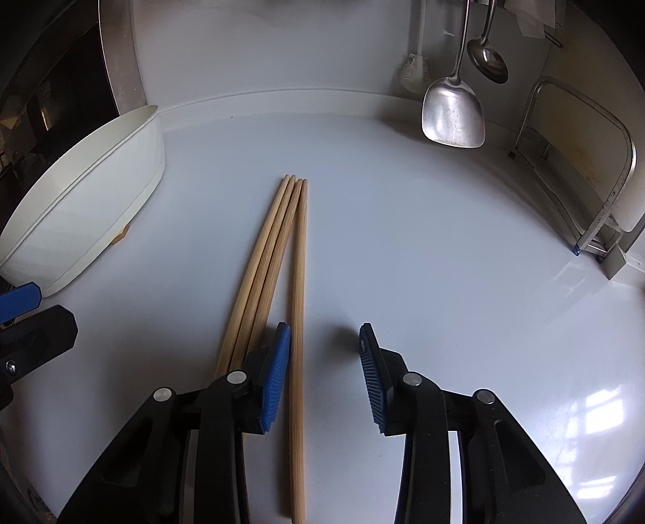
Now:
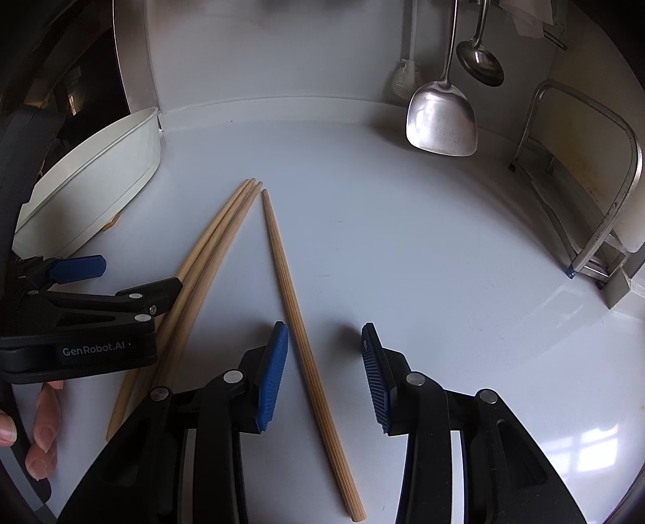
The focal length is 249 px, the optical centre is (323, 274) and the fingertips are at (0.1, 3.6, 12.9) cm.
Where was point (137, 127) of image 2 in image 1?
[144, 124]
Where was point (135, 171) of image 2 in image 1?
[144, 175]
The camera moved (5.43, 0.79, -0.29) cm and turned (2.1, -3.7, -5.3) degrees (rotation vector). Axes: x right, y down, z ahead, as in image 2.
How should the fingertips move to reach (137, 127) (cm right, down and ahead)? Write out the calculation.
Match in image 1: (144, 124)
Lens distortion: too large to triangulate
Depth ≈ 16.5 cm
Right of the camera ≈ -19.0 cm
Down from the camera ≈ -15.0 cm
Offset = (right, down, depth) - fingertips = (-19.0, -15.0, 16.5) - (0.1, 3.6, 12.9) = (-19.1, -18.6, 3.6) cm
Between the fingers? no
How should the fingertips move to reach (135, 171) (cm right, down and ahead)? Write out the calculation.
Match in image 1: (144, 175)
Lens distortion: too large to triangulate
Depth ≈ 19.2 cm
Right of the camera ≈ -20.2 cm
Down from the camera ≈ -11.1 cm
Offset = (right, down, depth) - fingertips = (-20.2, -11.1, 19.2) - (0.1, 3.6, 12.9) = (-20.3, -14.7, 6.3) cm
Between the fingers? no
